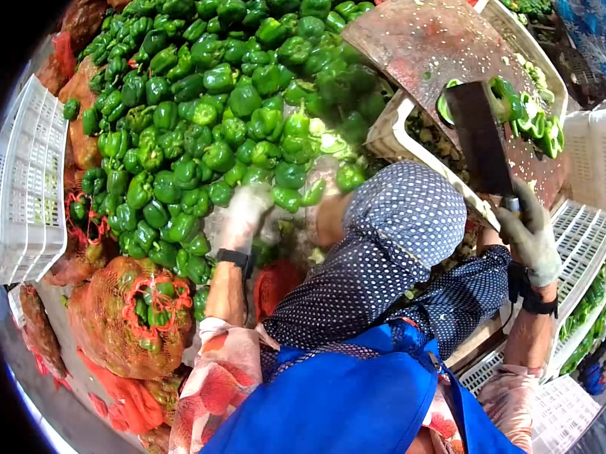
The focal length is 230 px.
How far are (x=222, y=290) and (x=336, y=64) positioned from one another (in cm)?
54.9

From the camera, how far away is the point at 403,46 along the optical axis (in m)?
0.245

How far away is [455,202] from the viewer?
19.5 centimetres

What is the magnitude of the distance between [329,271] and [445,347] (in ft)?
1.069

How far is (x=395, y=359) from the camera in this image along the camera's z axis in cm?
19.0

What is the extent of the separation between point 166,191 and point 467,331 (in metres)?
0.778

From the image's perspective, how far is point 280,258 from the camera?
25.51 inches

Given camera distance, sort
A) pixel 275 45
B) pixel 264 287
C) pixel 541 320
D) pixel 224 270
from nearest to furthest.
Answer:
pixel 541 320
pixel 224 270
pixel 275 45
pixel 264 287

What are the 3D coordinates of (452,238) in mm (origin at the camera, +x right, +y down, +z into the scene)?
(148, 11, 199)

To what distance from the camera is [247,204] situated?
0.420m

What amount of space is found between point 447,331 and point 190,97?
831 mm

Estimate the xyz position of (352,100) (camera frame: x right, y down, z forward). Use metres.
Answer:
(0.107, -0.304, 0.486)

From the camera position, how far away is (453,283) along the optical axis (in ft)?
1.413

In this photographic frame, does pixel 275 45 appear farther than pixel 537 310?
Yes

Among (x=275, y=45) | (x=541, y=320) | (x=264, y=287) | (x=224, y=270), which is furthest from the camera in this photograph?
(x=264, y=287)

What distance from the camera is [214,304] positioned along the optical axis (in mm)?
346

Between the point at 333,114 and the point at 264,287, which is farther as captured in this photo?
the point at 264,287

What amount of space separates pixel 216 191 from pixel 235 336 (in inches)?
15.15

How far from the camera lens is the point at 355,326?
0.281 metres

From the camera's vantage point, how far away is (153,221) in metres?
0.528

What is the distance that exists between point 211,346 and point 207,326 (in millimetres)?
45

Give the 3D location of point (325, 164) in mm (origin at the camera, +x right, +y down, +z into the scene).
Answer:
(54, -157, 569)
